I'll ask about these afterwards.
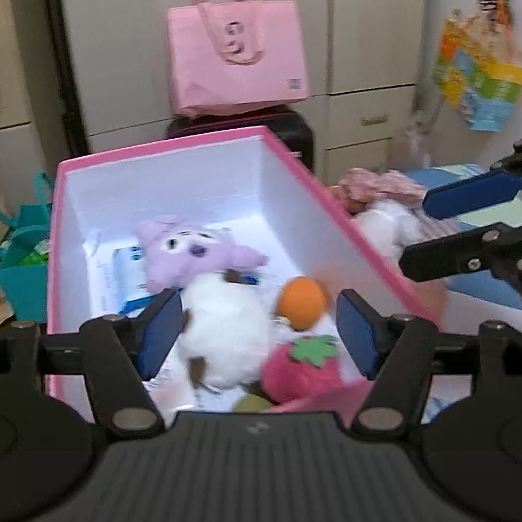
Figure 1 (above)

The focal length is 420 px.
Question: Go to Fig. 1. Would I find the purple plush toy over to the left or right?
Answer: left

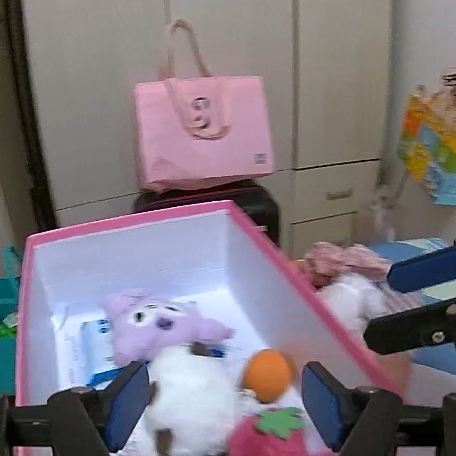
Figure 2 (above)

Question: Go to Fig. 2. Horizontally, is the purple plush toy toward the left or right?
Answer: left

